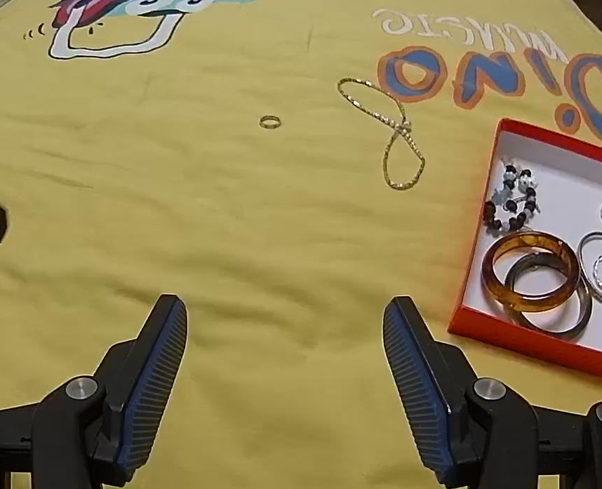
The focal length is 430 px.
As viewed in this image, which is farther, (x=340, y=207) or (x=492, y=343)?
(x=340, y=207)

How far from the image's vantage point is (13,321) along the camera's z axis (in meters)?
0.295

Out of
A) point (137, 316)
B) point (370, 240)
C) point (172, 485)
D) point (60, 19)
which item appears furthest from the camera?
point (60, 19)

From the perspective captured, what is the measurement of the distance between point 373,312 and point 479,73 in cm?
33.0

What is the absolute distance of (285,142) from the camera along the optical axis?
1.283 feet

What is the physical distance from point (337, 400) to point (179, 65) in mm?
428

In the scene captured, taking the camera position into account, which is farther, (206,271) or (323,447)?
(206,271)

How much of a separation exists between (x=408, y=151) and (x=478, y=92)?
5.43 inches

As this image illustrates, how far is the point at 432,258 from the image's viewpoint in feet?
1.040

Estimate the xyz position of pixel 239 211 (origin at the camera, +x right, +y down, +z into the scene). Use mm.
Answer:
(-50, -26, 348)

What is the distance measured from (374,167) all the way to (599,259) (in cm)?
21.6

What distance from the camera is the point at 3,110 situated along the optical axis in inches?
18.40

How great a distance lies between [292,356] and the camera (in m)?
0.276

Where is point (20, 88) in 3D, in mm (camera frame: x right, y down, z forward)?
(-404, -213, 498)

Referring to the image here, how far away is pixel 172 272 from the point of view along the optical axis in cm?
31.5

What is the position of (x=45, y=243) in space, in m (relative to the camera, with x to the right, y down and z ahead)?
(-0.226, 0.004, 0.338)

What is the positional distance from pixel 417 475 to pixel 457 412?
18.0 cm

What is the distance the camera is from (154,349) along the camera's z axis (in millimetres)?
90

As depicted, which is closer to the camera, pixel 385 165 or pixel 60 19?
pixel 385 165

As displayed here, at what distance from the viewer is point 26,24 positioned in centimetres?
66.1

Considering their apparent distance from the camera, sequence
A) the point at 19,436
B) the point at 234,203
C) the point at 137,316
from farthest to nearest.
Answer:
the point at 234,203 > the point at 137,316 > the point at 19,436

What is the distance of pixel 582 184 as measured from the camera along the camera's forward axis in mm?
349

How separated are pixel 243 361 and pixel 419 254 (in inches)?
5.90
